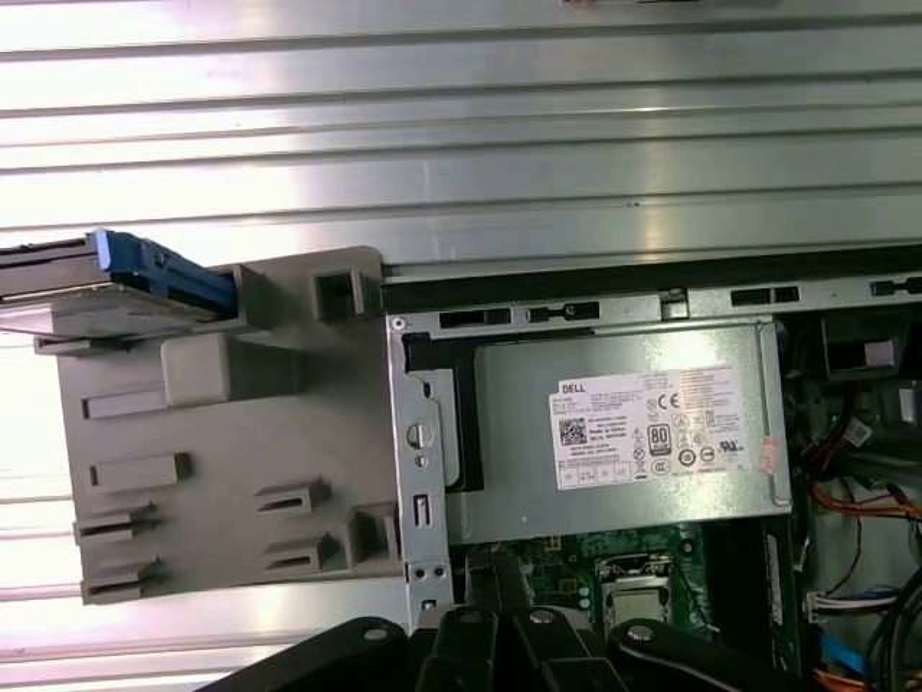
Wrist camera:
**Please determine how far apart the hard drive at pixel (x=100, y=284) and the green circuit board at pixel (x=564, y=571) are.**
About 297 mm

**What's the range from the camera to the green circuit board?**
About 358 mm

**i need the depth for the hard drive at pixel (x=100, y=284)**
About 225 mm

